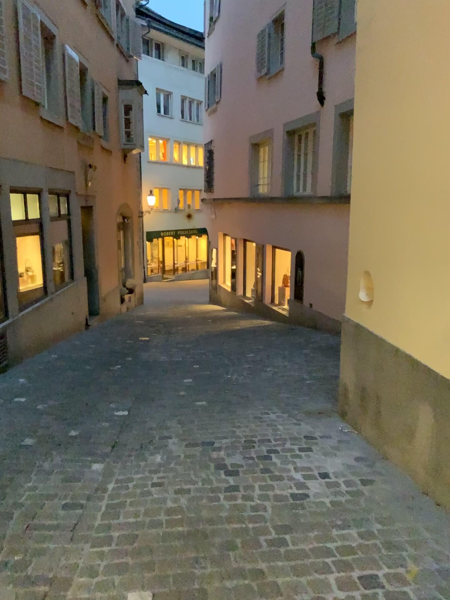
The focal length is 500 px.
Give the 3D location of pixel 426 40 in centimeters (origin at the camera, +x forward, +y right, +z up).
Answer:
(272, 111, 139)

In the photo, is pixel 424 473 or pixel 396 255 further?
pixel 396 255

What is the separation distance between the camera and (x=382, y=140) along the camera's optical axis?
334 cm

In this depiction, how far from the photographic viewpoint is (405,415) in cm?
308

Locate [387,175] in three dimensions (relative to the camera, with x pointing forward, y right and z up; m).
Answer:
(3.30, 1.08, 0.78)

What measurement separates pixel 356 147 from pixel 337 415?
2.19 metres

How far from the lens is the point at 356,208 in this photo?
12.1 ft

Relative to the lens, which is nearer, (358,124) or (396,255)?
(396,255)

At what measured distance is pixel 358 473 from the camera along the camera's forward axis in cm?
311

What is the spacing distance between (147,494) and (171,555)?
63 cm

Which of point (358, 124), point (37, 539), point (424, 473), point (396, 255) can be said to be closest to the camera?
point (37, 539)

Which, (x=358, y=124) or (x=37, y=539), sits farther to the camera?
(x=358, y=124)

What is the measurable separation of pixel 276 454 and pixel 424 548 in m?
1.27

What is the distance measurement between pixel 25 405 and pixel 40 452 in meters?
1.16

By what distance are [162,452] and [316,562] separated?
5.17 ft

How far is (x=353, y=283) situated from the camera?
387 centimetres

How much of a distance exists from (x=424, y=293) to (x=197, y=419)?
226cm

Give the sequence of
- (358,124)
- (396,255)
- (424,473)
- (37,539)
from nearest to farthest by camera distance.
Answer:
1. (37,539)
2. (424,473)
3. (396,255)
4. (358,124)

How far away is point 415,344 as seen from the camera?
297cm

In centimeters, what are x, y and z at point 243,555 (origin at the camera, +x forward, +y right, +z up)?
(229, 9, -121)

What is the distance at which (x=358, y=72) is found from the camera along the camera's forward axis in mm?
3570

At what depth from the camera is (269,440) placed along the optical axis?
3.70 metres

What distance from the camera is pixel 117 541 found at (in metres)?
2.44
